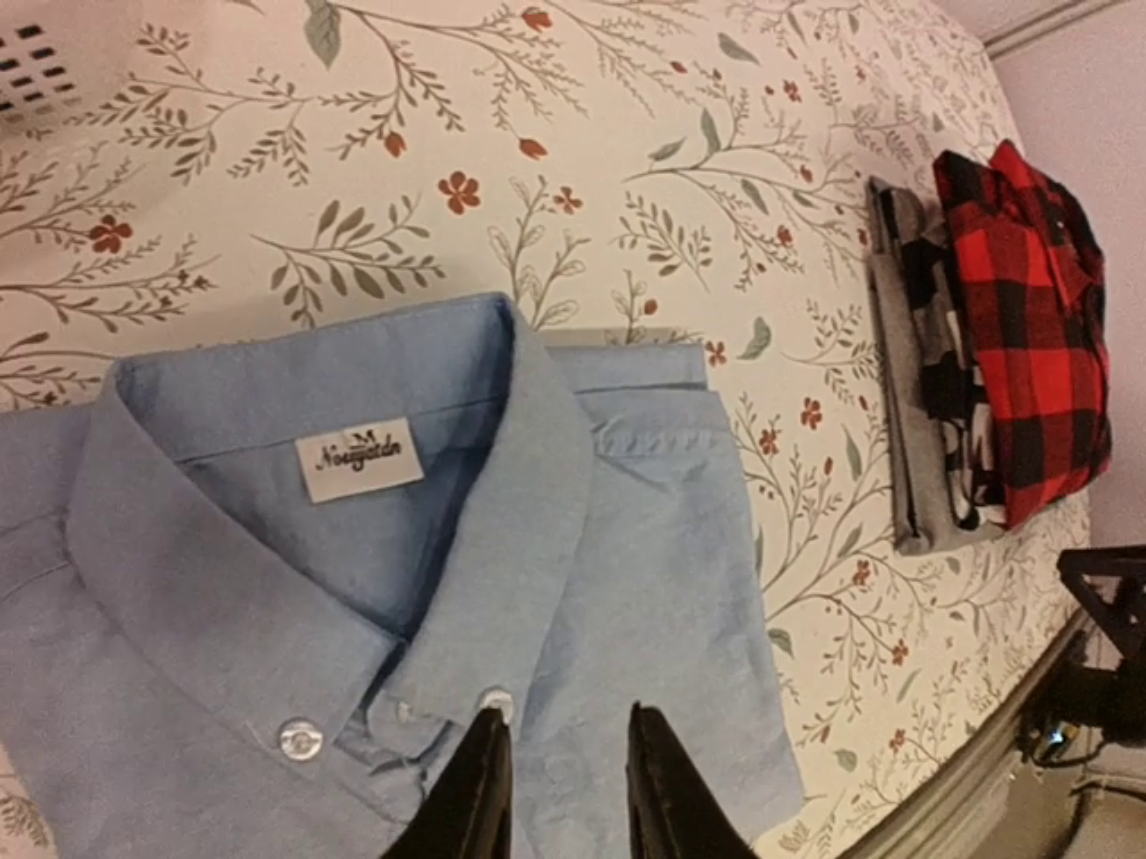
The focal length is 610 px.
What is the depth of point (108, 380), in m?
0.125
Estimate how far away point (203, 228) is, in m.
0.171
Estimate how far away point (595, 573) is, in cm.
19.5
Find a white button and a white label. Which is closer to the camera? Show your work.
White button: pixel (299, 734), depth ≈ 14.0 cm
White label: pixel (357, 459), depth ≈ 16.2 cm
Compare the depths: 14.0 < 16.2
Closer: white button
